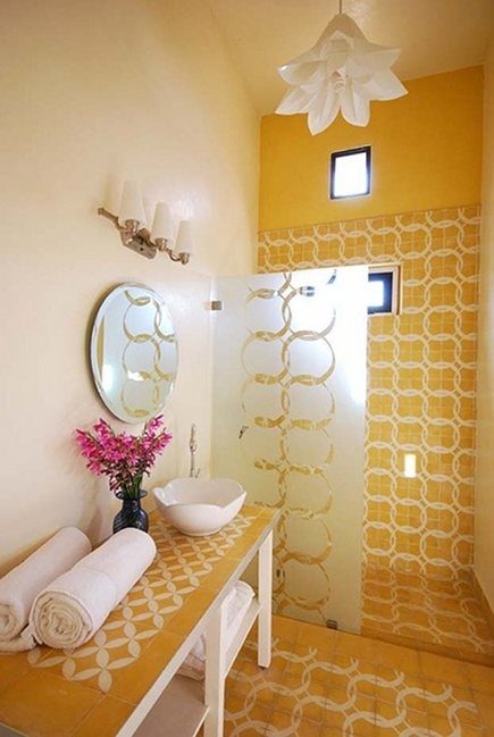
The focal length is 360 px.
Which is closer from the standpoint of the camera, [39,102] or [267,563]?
[39,102]

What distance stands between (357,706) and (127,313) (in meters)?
1.84

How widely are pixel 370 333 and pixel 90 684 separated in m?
2.37

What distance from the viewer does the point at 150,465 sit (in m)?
1.30

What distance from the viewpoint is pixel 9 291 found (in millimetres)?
991

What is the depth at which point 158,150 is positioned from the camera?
1637 millimetres

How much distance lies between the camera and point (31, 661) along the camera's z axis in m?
0.79

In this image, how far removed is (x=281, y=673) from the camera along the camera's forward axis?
162 cm

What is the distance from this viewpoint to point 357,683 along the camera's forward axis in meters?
1.60

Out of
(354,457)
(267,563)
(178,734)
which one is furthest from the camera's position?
(354,457)

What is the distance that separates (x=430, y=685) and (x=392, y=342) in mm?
1843

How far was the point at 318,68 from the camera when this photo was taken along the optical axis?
1401mm

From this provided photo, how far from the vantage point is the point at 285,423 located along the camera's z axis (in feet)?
6.76

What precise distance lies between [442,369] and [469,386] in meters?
0.19

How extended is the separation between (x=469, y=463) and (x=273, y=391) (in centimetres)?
142

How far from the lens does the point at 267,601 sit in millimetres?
1613

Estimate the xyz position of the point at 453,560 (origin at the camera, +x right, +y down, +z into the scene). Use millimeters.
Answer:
(1371, 1273, 2414)

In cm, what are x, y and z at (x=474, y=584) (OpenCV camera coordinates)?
(145, 137, 232)

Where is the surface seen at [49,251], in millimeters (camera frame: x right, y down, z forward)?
(-602, -356, 1108)

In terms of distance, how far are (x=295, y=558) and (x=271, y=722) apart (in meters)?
0.74

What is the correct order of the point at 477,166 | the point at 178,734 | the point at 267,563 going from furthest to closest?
the point at 477,166, the point at 267,563, the point at 178,734

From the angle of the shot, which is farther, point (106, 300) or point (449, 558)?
point (449, 558)
